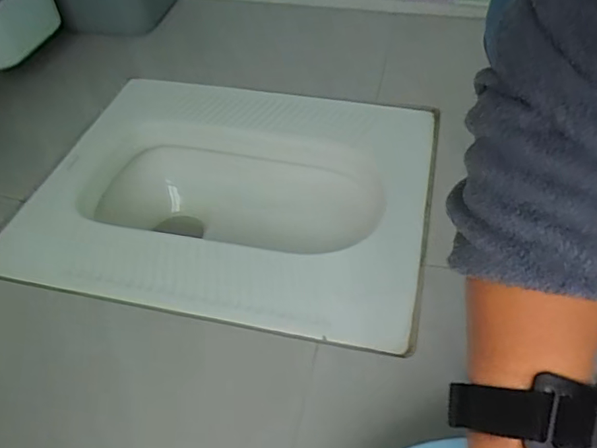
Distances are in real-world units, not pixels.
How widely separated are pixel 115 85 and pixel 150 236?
1.589 ft

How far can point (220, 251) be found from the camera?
61.5 cm

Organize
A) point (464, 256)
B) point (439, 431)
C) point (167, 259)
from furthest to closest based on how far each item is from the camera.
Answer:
1. point (167, 259)
2. point (439, 431)
3. point (464, 256)

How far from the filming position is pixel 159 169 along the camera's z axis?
0.836 m

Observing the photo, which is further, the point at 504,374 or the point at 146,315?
the point at 146,315

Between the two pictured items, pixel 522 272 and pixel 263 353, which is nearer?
pixel 522 272

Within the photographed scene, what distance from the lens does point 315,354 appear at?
509mm

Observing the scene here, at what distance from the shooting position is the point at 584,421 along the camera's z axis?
0.707ft

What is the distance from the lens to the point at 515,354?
0.227m

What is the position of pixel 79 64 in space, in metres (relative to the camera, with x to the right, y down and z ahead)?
(-0.416, -0.304, 0.965)

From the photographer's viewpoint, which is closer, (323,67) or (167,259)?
(167,259)

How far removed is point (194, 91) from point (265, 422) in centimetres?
57.3

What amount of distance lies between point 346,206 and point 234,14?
1.788 feet

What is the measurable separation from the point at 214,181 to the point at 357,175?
0.240 m

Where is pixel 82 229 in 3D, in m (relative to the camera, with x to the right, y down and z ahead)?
(-0.275, 0.007, 0.646)

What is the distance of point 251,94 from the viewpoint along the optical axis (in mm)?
830

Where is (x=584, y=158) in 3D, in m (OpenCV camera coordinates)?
(0.127, -0.029, 0.219)

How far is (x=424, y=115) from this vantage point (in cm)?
76.6

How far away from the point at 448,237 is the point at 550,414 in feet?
1.324

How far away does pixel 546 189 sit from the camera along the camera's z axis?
8.82 inches

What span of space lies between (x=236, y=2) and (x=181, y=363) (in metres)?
0.822

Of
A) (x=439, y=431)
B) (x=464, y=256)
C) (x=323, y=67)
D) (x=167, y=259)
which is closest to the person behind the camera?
(x=464, y=256)

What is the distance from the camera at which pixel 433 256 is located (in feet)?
1.937
